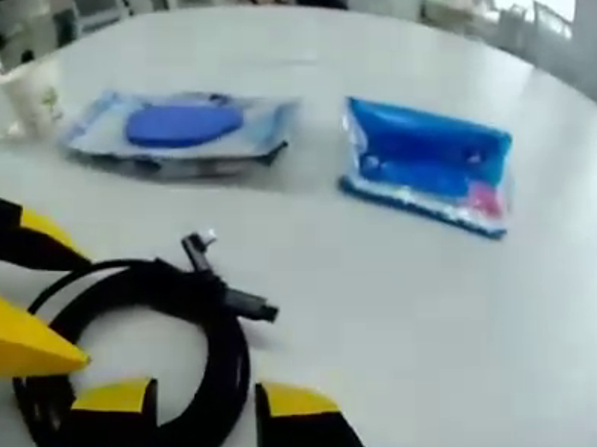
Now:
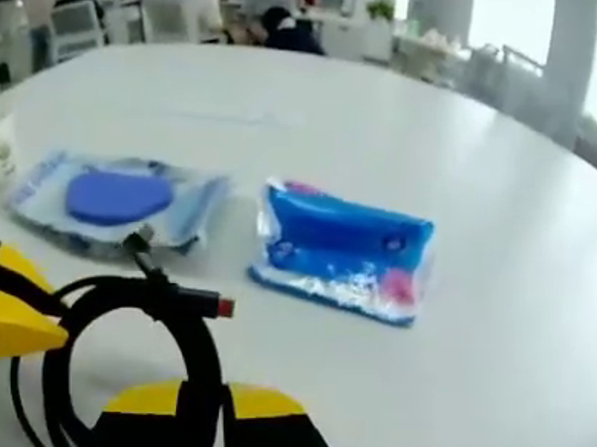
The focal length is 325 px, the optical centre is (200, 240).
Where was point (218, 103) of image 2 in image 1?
[266, 48]
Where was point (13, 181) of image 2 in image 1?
[62, 125]
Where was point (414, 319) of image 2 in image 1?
[504, 231]
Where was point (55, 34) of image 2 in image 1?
[79, 15]
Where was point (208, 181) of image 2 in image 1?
[278, 106]
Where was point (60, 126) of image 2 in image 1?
[104, 78]
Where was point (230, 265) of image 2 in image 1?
[317, 179]
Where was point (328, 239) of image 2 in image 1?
[412, 151]
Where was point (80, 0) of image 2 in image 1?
out of view
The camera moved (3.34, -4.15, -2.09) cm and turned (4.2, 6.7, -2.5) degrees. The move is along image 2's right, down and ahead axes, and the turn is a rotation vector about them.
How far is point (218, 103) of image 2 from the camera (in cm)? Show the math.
In image 1: (266, 48)
Lens distortion: too large to triangulate
Depth ~ 48.2 cm
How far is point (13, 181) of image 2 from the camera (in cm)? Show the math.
In image 1: (62, 125)
Lens distortion: too large to triangulate
Depth ~ 34.0 cm
